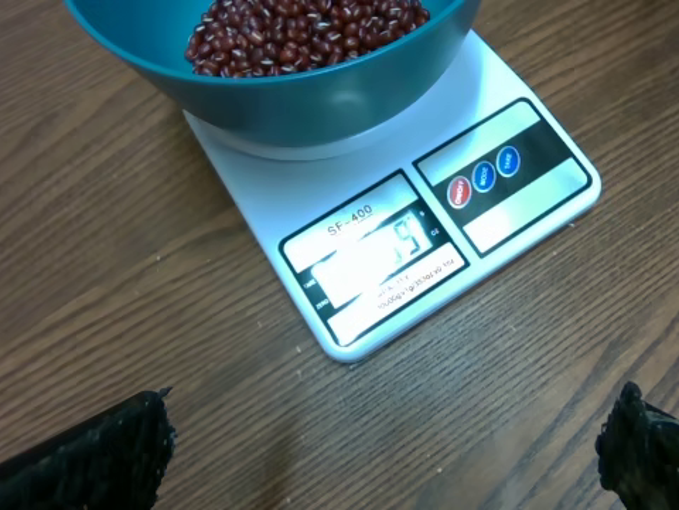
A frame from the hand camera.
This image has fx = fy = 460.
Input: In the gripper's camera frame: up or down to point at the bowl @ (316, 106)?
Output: up
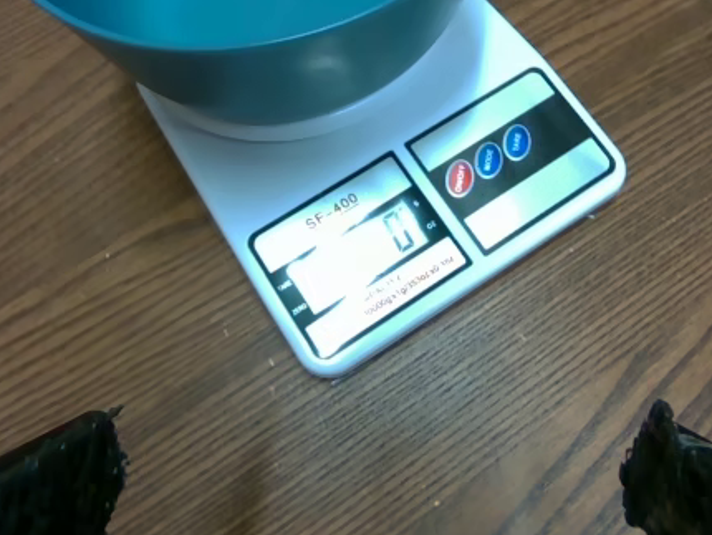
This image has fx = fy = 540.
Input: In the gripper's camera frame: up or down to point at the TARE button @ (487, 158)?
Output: up
